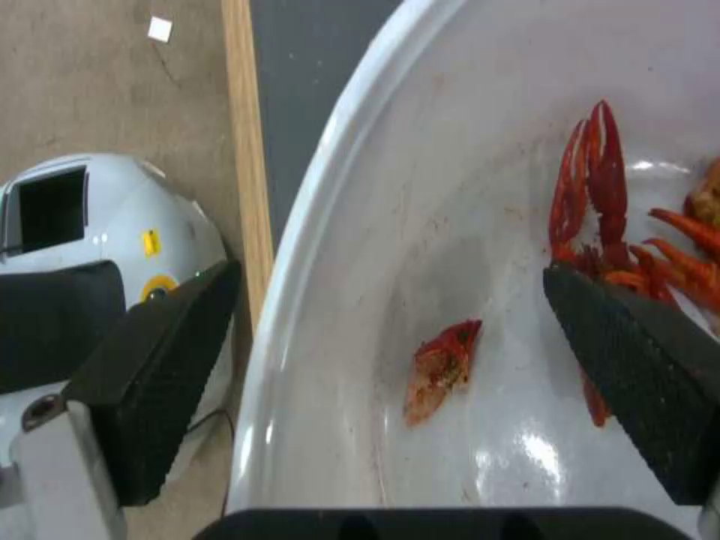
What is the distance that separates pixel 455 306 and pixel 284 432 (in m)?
0.100

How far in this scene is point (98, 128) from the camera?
39.92 inches

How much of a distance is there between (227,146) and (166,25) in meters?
0.321

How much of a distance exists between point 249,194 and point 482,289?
0.117 m

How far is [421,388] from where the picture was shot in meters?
0.161

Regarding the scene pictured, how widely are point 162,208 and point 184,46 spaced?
44.3cm

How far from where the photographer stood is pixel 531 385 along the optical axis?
6.33 inches

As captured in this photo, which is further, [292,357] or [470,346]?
[470,346]

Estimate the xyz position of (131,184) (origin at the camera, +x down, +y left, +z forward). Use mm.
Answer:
(-132, 482, 758)

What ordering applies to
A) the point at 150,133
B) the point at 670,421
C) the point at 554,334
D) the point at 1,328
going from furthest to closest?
the point at 150,133, the point at 1,328, the point at 554,334, the point at 670,421

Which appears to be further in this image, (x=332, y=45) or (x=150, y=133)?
(x=150, y=133)

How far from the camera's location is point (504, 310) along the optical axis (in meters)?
0.163

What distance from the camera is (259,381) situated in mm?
82

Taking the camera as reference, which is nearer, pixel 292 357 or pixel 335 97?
pixel 292 357

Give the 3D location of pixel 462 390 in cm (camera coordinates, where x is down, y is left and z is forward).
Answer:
(4.1, -4.5, 16.4)

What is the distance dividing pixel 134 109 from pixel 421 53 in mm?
1159

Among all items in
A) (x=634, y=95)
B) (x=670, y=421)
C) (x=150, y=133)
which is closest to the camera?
(x=670, y=421)

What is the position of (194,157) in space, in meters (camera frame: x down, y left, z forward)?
(-0.228, 0.453, 0.984)

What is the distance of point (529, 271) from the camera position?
0.163 m

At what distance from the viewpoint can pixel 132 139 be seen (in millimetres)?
1003

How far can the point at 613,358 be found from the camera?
0.286ft

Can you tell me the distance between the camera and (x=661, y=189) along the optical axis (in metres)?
0.159

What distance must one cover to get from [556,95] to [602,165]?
3.4 cm
